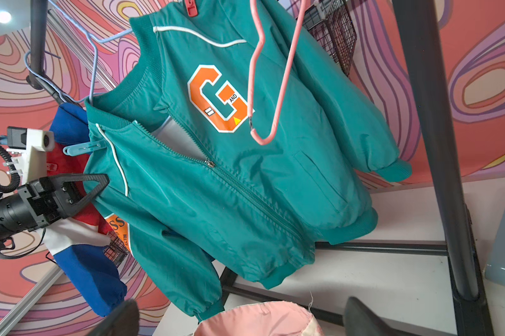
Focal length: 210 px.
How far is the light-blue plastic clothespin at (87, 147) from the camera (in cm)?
36.6
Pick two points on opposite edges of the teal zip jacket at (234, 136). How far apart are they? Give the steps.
Physical size ≈ 42.7 cm
Edge pixels: (125, 220), (333, 62)
Size in the image = √((333 − 125)² + (220 − 62)²) = 261 px
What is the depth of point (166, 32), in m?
0.308
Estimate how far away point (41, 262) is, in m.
0.634
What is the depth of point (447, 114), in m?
0.182
